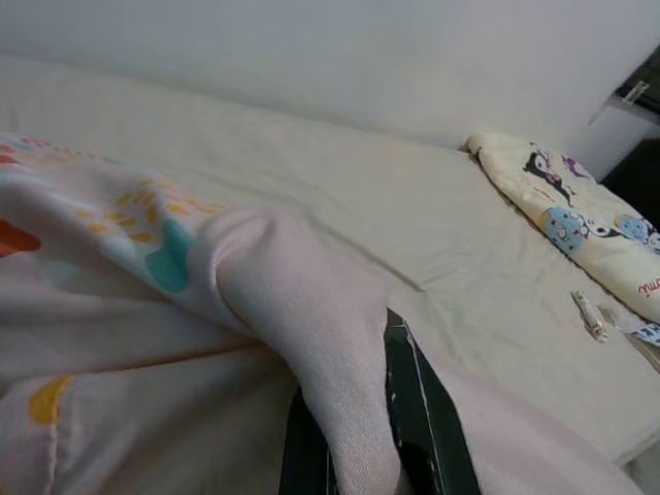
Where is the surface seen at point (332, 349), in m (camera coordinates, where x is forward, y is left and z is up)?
(0.070, 0.000, -0.017)

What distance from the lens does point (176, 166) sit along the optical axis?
29.29 inches

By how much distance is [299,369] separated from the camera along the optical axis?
0.231ft

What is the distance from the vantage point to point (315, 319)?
7.3 cm

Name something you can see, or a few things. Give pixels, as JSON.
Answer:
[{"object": "pillow", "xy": [593, 219]}]

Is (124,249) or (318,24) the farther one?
(318,24)

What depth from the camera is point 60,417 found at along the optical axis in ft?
0.320

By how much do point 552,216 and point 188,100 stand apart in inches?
39.74

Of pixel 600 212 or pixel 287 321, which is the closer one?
pixel 287 321

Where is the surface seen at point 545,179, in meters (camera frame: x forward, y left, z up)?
(1.389, -0.706, 0.219)

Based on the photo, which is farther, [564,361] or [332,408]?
[564,361]

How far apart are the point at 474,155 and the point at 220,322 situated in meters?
1.394

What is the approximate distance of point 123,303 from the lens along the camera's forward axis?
0.115 meters

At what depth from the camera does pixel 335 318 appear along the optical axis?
2.92 inches

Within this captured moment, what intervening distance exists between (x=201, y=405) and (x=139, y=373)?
0.79 inches

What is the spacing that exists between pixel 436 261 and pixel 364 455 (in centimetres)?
84.4

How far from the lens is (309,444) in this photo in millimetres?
65

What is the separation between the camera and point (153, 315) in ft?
0.360
